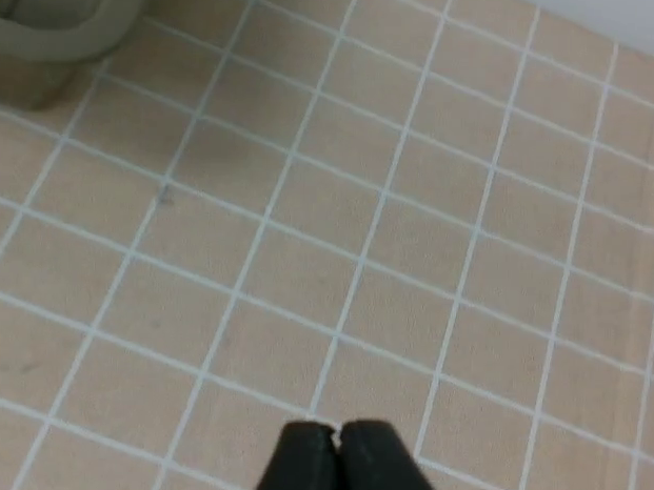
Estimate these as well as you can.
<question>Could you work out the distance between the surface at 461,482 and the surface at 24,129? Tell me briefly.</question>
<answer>About 23.9 centimeters apart.</answer>
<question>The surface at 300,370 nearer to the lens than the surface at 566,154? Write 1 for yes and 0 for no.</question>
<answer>1</answer>
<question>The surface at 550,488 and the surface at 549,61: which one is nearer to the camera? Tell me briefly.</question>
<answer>Should be the surface at 550,488.</answer>
